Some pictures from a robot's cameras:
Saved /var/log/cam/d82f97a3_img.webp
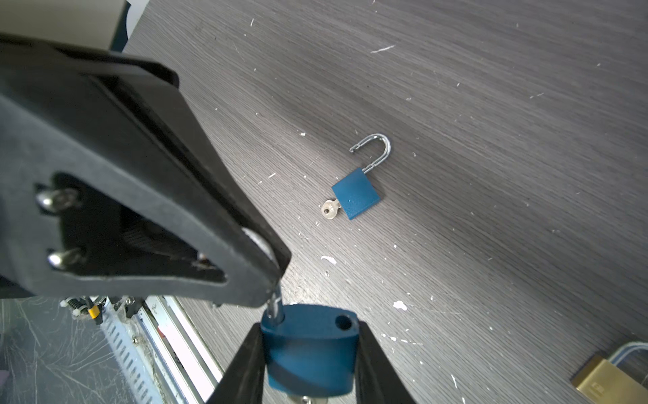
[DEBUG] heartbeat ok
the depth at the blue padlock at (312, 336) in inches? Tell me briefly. About 3.2 inches from the camera.
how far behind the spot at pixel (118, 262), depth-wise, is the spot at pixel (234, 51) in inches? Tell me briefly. 9.2 inches behind.
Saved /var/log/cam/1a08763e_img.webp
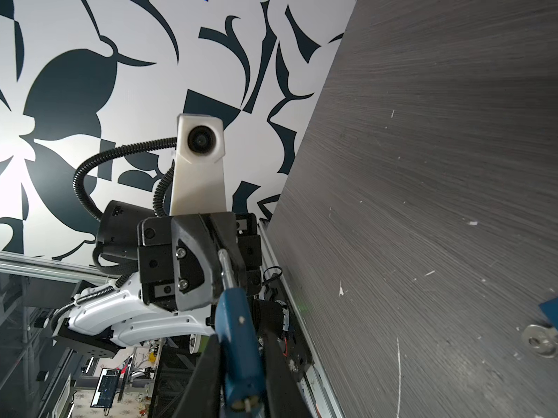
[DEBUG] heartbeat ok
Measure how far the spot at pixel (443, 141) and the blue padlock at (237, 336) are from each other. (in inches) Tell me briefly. Somewhere around 11.7 inches.
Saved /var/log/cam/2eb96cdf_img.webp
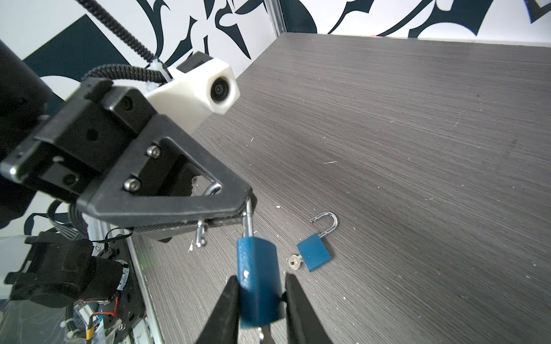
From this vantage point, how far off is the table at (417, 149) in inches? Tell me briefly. Close to 11.6 inches.
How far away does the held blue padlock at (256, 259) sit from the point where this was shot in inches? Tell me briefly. Somewhere near 3.3 inches.
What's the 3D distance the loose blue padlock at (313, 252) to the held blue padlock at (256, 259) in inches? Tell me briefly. approx 8.1 inches
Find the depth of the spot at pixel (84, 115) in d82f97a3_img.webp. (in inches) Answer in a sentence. I'd say 2.2 inches.
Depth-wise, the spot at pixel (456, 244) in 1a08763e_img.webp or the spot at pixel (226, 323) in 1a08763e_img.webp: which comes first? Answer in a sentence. Pretty sure it's the spot at pixel (226, 323) in 1a08763e_img.webp.
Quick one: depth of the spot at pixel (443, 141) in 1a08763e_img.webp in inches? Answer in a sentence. Its depth is about 11.2 inches.
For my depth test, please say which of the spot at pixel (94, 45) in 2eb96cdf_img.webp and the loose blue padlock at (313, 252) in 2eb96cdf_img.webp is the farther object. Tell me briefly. The spot at pixel (94, 45) in 2eb96cdf_img.webp, I'd say.
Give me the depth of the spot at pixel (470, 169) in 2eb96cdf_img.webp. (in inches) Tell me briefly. 10.0 inches.
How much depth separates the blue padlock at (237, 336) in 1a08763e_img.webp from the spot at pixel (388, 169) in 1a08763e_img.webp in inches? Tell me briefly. Roughly 10.1 inches farther from the camera.
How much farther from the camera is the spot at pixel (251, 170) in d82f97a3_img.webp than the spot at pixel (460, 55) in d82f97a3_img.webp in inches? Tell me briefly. Close to 2.8 inches.
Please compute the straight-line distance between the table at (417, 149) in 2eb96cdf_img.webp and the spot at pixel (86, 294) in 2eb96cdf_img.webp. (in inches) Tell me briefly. Close to 22.0 inches.
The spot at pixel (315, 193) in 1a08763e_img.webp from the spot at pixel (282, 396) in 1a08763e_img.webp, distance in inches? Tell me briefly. Just about 17.0 inches.
